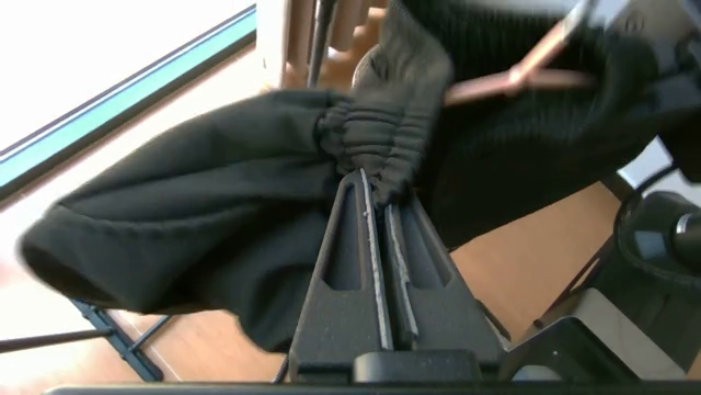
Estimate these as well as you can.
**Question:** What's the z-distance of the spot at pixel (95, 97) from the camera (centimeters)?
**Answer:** Somewhere near 123.5 cm.

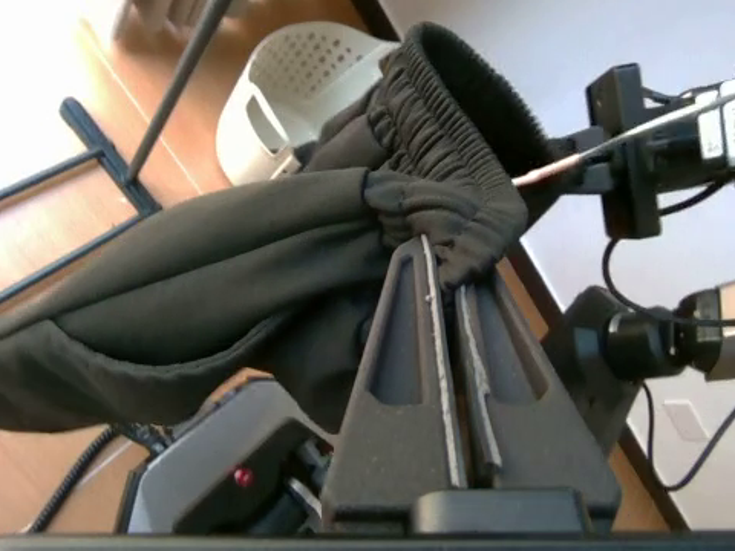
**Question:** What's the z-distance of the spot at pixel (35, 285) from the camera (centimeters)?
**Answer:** Somewhere near 99.3 cm.

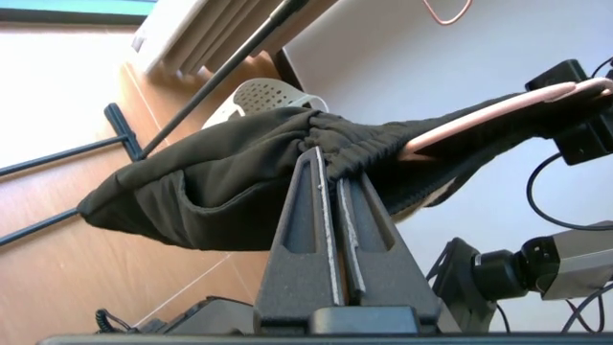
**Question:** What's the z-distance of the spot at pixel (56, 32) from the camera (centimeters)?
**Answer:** Somewhere near 102.8 cm.

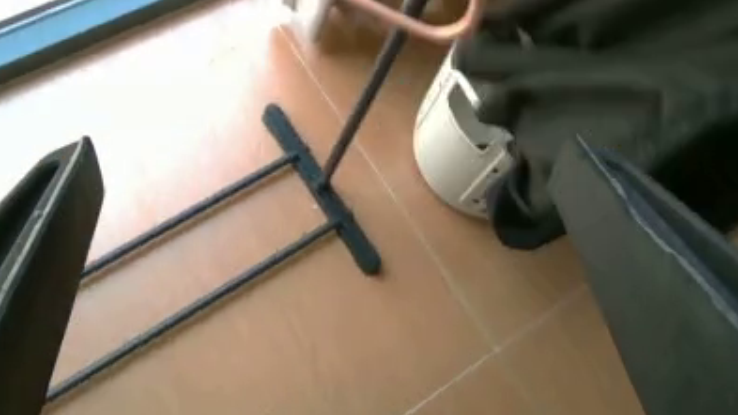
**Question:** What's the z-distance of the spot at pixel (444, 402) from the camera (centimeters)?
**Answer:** Somewhere near 116.9 cm.

